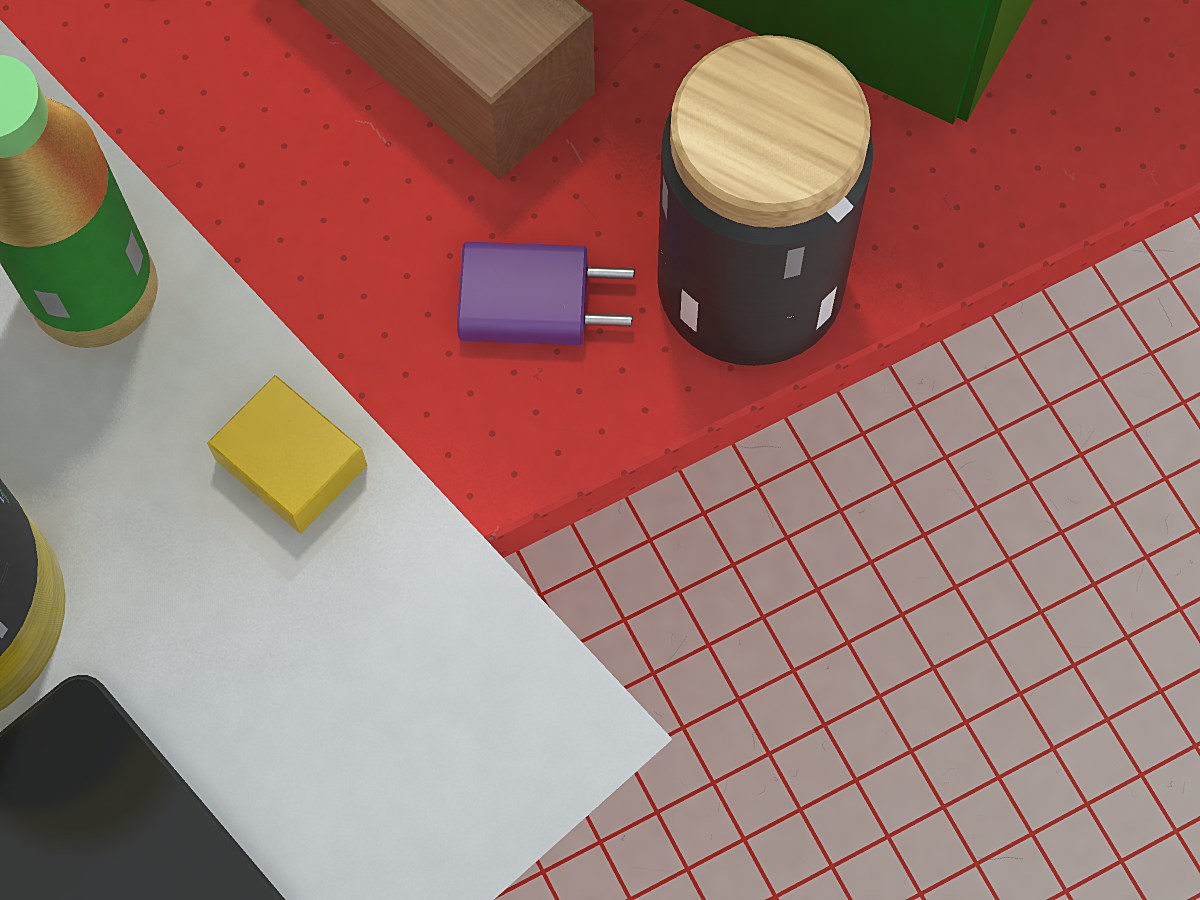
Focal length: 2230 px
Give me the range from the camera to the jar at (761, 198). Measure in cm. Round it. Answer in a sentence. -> From the look of it, the jar at (761, 198) is 70 cm from the camera.
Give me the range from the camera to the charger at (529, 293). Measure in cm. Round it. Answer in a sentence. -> From the look of it, the charger at (529, 293) is 81 cm from the camera.
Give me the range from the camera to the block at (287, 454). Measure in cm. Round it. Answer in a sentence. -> From the look of it, the block at (287, 454) is 79 cm from the camera.
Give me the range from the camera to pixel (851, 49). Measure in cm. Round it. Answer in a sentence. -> From the look of it, pixel (851, 49) is 84 cm from the camera.
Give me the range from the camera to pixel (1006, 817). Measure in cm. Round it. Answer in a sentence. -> From the look of it, pixel (1006, 817) is 146 cm from the camera.
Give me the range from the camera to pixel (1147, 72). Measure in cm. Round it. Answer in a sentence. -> From the look of it, pixel (1147, 72) is 86 cm from the camera.
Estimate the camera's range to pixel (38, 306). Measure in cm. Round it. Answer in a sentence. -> From where the picture was taken, pixel (38, 306) is about 80 cm away.
